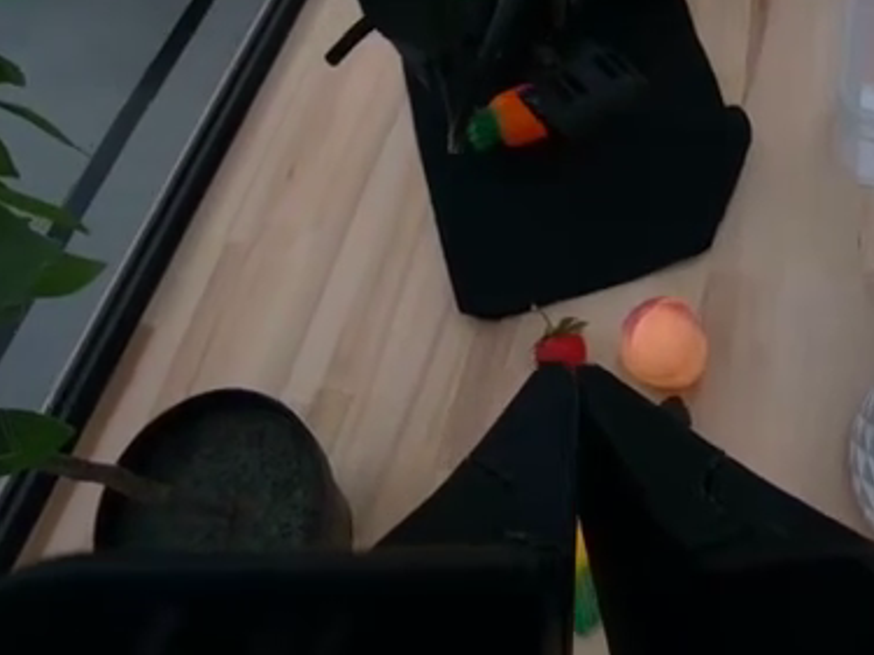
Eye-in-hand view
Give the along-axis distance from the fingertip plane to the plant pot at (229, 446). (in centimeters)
Around 24.4 cm to go.
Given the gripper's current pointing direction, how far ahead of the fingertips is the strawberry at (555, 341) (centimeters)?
The strawberry at (555, 341): 31.6 cm.
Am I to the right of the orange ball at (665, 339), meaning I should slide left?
no
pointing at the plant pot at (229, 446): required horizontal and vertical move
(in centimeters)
Move 15.7 cm to the left and 16.4 cm down to align with the plant pot at (229, 446).
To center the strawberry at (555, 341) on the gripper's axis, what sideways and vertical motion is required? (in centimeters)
The sideways and vertical offset from the gripper's axis to the strawberry at (555, 341) is 1.8 cm to the right and 13.7 cm down.
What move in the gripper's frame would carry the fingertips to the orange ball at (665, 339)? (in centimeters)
In the end effector's own frame, reaching the orange ball at (665, 339) takes a move of 7.8 cm to the right, 12.3 cm down and 29.1 cm forward.
